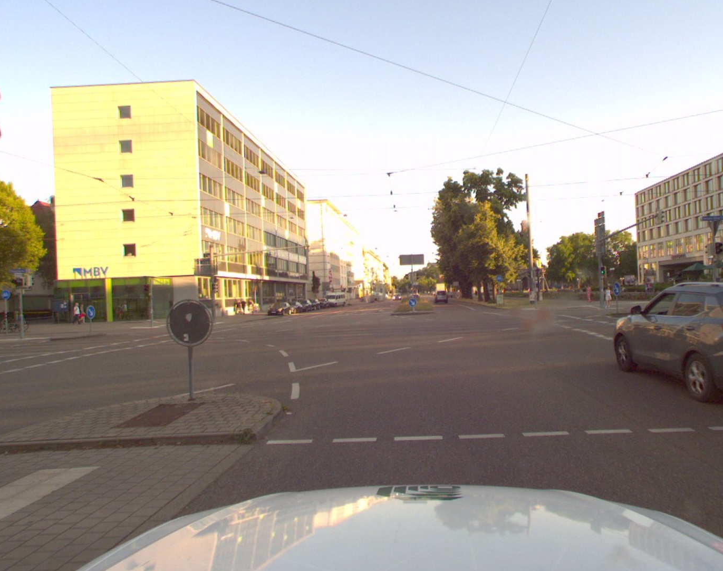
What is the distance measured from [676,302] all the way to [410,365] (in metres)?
5.24

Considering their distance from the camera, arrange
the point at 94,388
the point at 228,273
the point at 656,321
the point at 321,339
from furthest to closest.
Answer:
the point at 228,273 > the point at 321,339 > the point at 94,388 > the point at 656,321

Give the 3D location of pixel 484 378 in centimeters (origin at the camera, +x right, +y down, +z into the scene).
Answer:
(223, 164, 886)

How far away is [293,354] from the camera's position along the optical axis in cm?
1388

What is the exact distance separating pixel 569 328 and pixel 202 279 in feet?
140

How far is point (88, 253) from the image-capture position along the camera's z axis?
5215 cm

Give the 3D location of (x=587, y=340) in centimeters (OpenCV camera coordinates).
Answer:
(641, 153, 1375)

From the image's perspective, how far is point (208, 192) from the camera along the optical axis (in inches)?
2139

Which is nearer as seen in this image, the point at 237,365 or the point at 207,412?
the point at 207,412

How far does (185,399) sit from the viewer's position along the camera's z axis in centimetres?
772

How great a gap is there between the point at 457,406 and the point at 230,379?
5221 millimetres

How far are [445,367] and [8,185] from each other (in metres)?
54.2

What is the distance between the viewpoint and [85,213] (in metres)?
52.2

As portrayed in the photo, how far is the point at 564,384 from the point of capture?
805 cm

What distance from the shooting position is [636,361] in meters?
8.56

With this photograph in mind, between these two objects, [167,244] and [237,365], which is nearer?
[237,365]

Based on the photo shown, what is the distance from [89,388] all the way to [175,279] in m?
43.0

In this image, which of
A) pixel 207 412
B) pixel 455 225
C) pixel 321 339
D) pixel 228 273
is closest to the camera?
pixel 207 412

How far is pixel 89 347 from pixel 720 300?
66.7 ft

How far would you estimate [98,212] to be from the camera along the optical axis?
52156mm

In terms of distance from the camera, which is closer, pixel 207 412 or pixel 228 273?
pixel 207 412

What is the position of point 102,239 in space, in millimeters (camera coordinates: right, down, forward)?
(-24414, -4360, 51954)

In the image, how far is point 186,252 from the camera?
51.0 m
